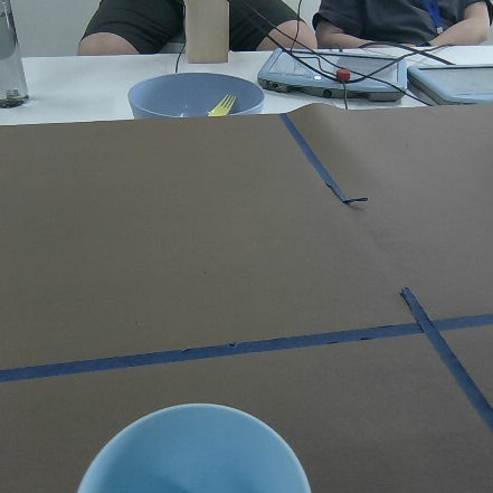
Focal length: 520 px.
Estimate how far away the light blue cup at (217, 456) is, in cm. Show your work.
True size ≈ 7.7 cm
Opposite edges: (96, 456), (295, 456)
Apparent size = 295 − 96 = 199 px
Depth = focal length × true size / apparent size = 520 × 7.7 / 199 = 20.1 cm
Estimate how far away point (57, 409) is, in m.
0.297
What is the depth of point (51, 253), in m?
0.417
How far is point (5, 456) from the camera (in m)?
0.272
